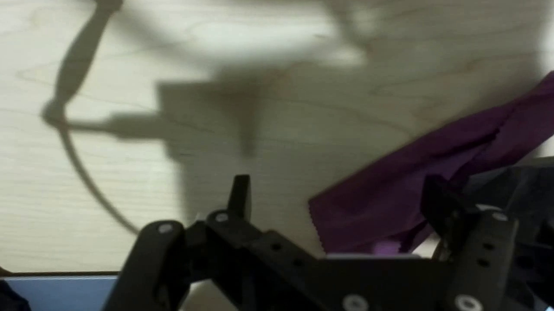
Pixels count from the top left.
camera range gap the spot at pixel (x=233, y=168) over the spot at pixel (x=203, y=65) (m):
0.028
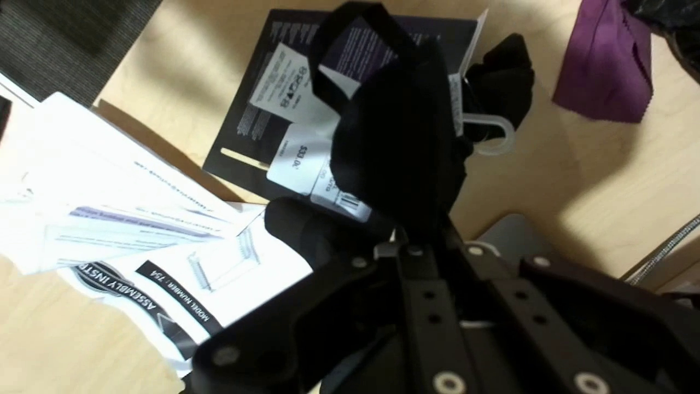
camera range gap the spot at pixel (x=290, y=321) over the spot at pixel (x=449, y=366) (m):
0.021
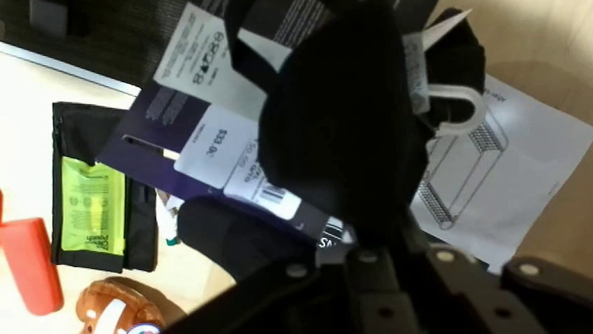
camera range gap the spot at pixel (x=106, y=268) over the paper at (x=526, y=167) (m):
0.094
